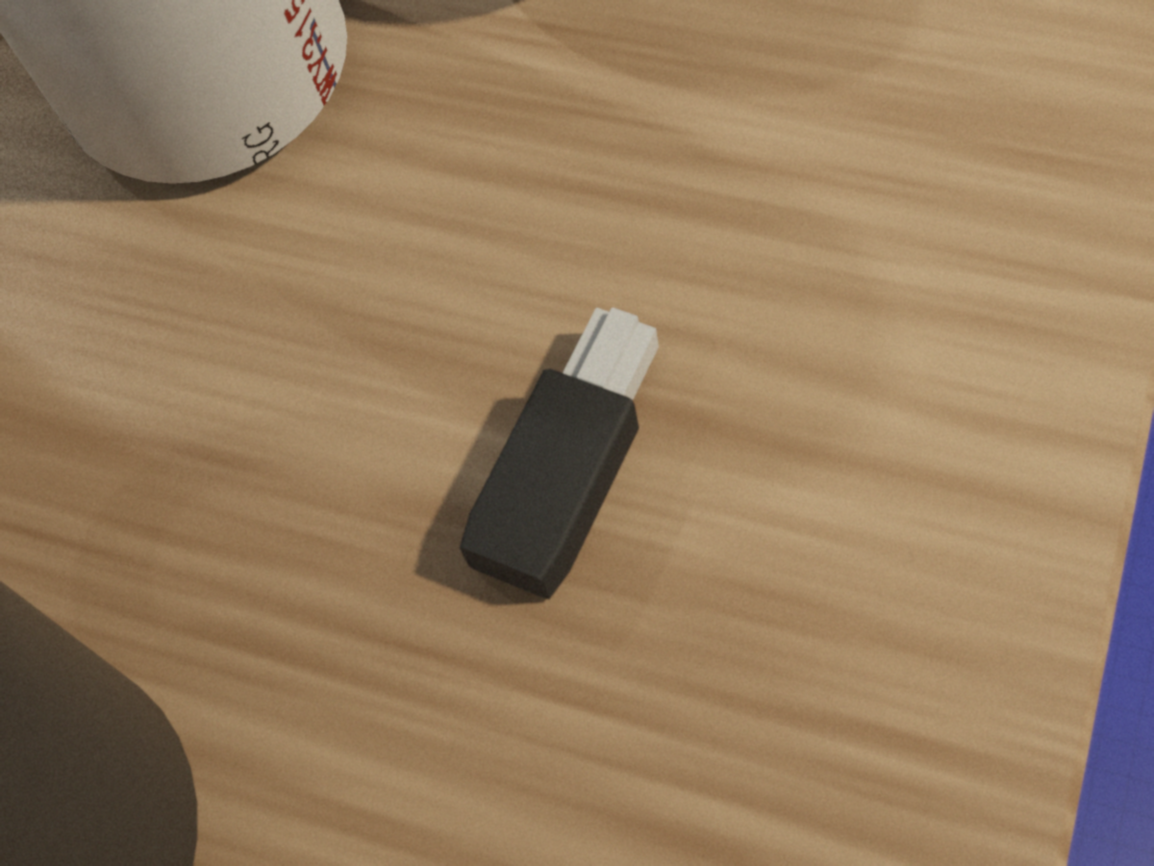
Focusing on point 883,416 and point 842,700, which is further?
point 883,416

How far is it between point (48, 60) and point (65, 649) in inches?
4.37

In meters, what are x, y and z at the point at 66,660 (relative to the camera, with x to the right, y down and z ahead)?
(-0.072, 0.032, 0.223)

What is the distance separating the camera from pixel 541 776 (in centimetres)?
25.6

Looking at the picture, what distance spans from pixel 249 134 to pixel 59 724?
0.131 meters

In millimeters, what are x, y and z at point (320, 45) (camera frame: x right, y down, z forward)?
(-49, -74, 302)

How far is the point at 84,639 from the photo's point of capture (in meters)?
0.275

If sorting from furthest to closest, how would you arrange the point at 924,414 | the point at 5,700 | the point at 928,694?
the point at 924,414
the point at 928,694
the point at 5,700

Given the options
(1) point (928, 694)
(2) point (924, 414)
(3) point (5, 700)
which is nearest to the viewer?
(3) point (5, 700)

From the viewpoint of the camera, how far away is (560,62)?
316 millimetres

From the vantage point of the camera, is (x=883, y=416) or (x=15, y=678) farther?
(x=883, y=416)

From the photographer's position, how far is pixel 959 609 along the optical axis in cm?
25.9

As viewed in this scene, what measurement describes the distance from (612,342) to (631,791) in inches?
3.00

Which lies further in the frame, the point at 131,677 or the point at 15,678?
the point at 131,677

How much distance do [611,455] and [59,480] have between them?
0.337ft

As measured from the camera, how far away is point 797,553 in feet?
0.875

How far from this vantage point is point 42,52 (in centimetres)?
27.6

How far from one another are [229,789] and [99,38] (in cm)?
12.8

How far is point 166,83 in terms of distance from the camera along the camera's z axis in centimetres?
28.0

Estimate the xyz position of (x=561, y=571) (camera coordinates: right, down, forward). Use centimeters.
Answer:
(-0.3, 2.3, 26.4)

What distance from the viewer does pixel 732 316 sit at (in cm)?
28.7

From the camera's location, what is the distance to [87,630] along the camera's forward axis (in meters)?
0.276

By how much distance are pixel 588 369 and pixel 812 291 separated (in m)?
0.046
